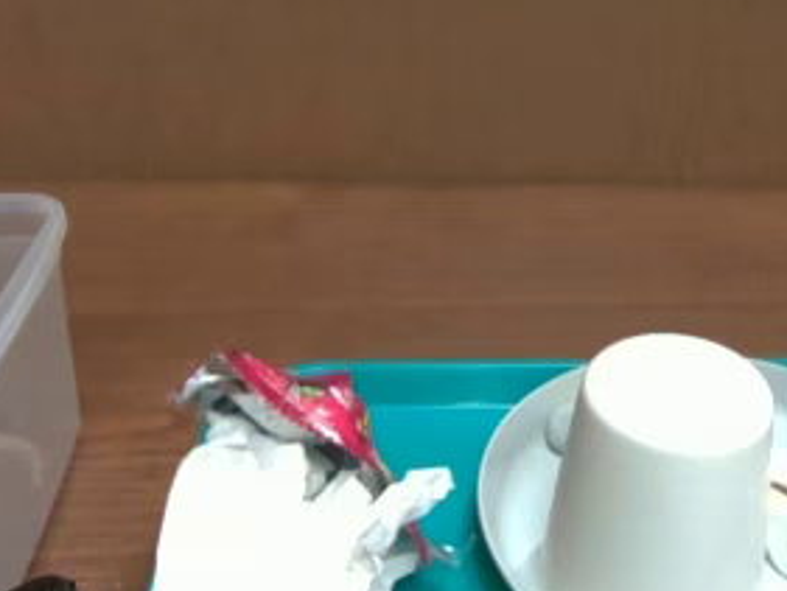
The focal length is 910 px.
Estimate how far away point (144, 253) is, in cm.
51.1
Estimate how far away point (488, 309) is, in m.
0.476
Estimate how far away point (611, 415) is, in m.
0.257
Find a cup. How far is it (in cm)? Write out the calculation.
Pixel: (662, 494)
Opposite edges: (555, 484), (761, 500)
Size in the image = sqrt((761 - 555)**2 + (500 - 484)**2) = 207 px
Real size ~ 6.1 cm
Distance = focal length * real size / size in the image = 910 * 6.1 / 207 = 26.8 cm
